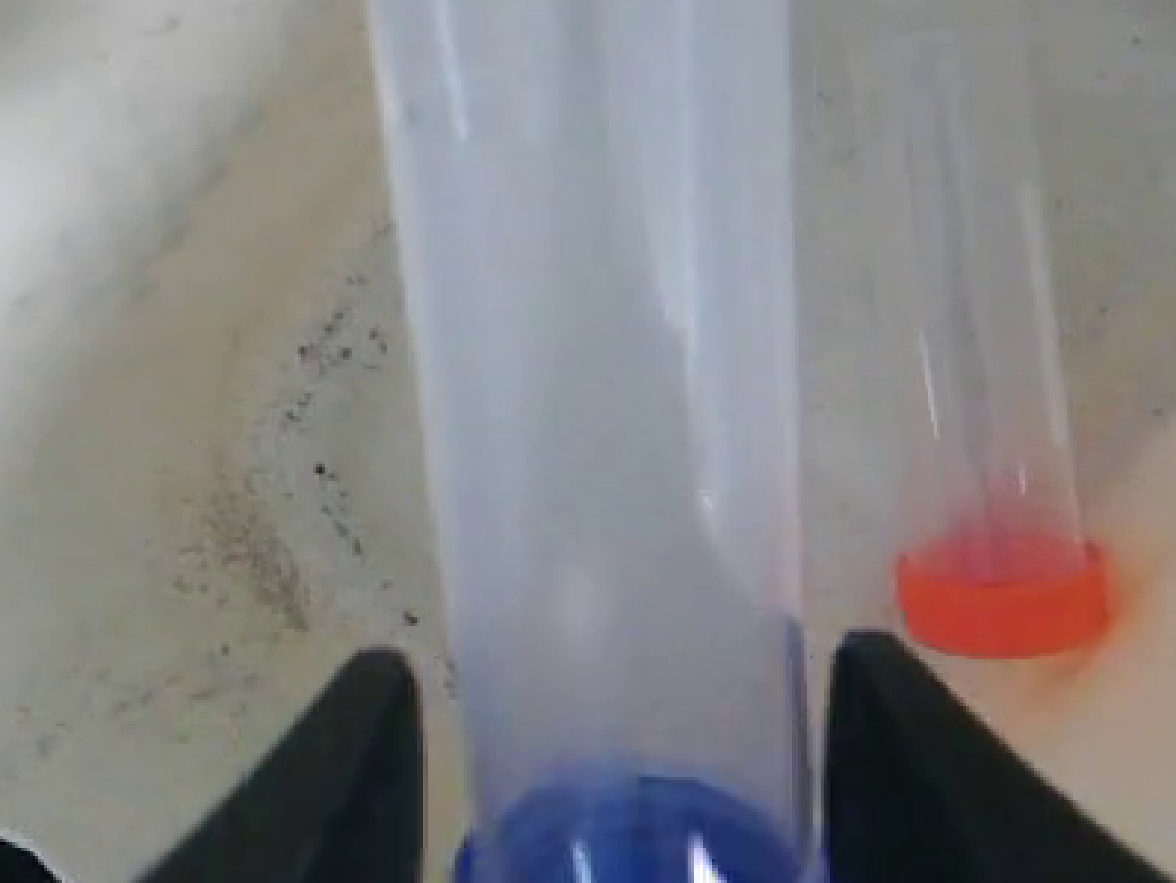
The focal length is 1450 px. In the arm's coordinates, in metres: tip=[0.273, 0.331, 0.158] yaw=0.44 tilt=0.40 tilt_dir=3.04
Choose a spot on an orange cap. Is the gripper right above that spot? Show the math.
Orange cap: pixel (1009, 595)
Spot straight below the gripper: (895, 417)
Gap right in the picture ≈ 0.022 m
Gap up in the picture ≈ -0.028 m
Picture right, in the arm's axes = (cos(yaw), sin(yaw)) = (cos(0.44), sin(0.44)) = (0.905, 0.426)
Picture up, in the arm's axes = (-sin(yaw), cos(yaw)) = (-0.426, 0.905)
Move = gap right × picture right + gap up × picture up = 0.022 × (0.905, 0.426) + (-0.028) × (-0.426, 0.905) = (0.032, -0.016) m
Goal = tip + move = (0.273, 0.331) + (0.032, -0.016) = (0.305, 0.315) m
Length of the move = √(0.032² + (-0.016)²) = 0.036 m
Lined up (within 0.02 m)? 0.036 ≥ 0.02, so no
